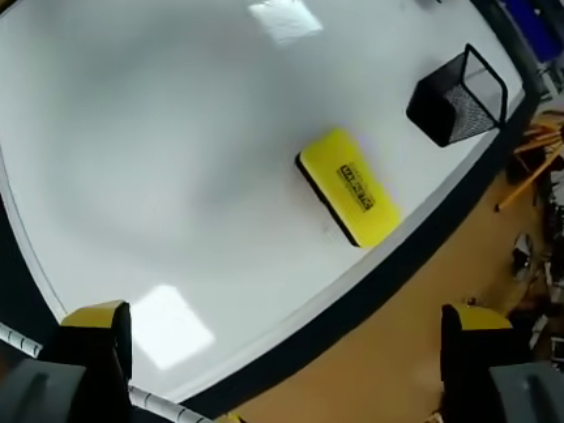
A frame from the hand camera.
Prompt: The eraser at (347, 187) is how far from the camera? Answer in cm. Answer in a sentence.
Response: The range from the camera to the eraser at (347, 187) is 24 cm.

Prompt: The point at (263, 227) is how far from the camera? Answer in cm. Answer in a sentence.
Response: The range from the camera to the point at (263, 227) is 25 cm.

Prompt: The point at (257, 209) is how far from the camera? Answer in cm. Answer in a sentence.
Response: The range from the camera to the point at (257, 209) is 25 cm.

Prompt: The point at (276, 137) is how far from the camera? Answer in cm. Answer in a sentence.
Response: The range from the camera to the point at (276, 137) is 25 cm.

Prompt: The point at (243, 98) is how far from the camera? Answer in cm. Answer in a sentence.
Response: The range from the camera to the point at (243, 98) is 25 cm.

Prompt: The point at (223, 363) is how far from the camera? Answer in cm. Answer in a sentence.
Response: The range from the camera to the point at (223, 363) is 23 cm.

